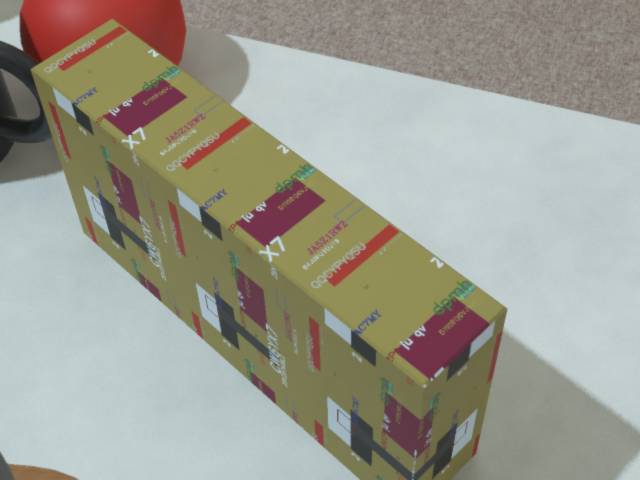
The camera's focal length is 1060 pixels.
Query: From the viewpoint of this shot, is the spot at pixel (125, 54) under 10 centimeters away?
Result: no
Query: From the viewpoint of this shot, is the box at pixel (273, 261) under 60 centimeters away?
Result: yes
Query: From the viewpoint of this shot, is the spot at pixel (187, 281) under 60 centimeters away?
Result: yes
